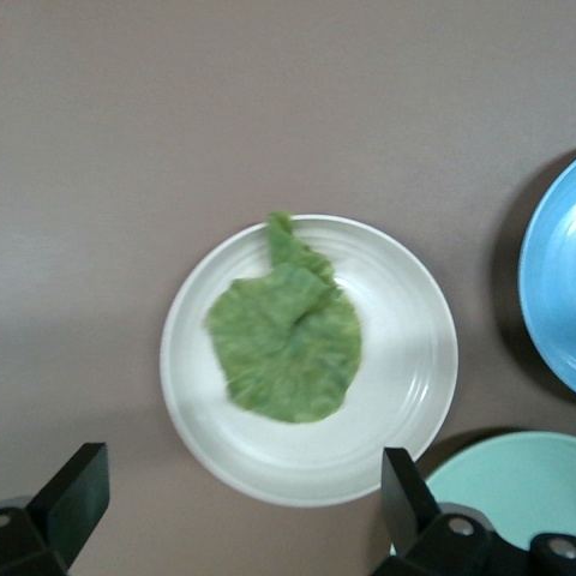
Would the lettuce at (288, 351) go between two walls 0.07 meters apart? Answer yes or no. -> no
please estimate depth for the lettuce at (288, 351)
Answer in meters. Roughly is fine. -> That's 0.32 meters.
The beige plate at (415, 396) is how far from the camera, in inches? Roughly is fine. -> Depth: 13 inches.
